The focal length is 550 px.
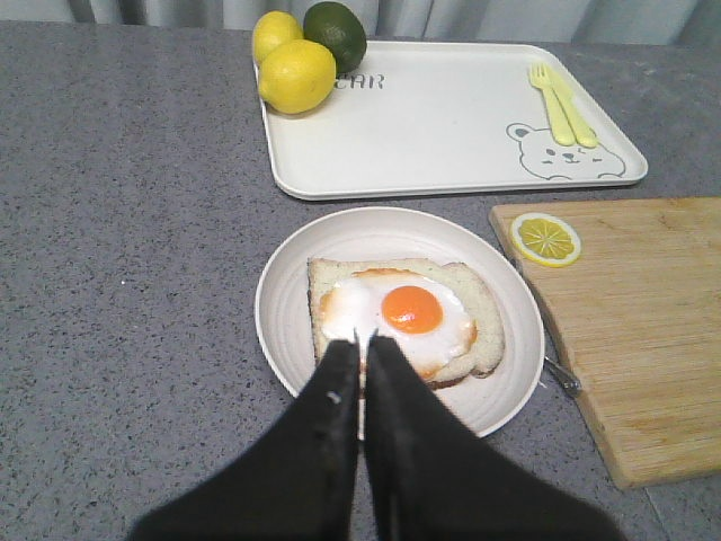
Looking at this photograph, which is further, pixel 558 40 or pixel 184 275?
pixel 558 40

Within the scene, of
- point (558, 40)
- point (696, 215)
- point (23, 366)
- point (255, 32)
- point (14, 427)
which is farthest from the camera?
point (558, 40)

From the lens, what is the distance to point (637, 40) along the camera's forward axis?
816 millimetres

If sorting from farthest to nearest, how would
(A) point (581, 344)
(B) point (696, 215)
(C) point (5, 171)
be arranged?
(B) point (696, 215) → (C) point (5, 171) → (A) point (581, 344)

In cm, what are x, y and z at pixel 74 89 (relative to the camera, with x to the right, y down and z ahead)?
(-27.6, -15.0, 53.7)

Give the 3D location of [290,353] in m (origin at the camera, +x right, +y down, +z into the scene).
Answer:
(-0.047, 0.071, 0.363)

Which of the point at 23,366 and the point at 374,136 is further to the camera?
the point at 374,136

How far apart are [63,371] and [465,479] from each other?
339 mm

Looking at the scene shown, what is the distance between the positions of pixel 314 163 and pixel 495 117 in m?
0.221

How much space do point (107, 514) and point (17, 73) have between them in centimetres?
44.7

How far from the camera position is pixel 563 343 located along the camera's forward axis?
0.391 metres

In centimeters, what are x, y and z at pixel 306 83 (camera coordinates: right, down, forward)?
(-5.1, -15.2, 52.1)

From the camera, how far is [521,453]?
1.131 ft

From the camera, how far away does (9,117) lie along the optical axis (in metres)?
0.497

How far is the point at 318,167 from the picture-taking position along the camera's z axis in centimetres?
50.5

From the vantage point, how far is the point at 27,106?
1.675 ft

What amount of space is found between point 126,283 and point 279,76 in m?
0.240

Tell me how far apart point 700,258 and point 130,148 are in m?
0.501

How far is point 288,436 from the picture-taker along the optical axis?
0.079 m

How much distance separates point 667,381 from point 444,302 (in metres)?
0.160

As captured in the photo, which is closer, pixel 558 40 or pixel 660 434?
pixel 660 434

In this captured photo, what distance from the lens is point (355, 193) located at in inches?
18.70

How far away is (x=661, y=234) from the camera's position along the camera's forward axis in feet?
1.600
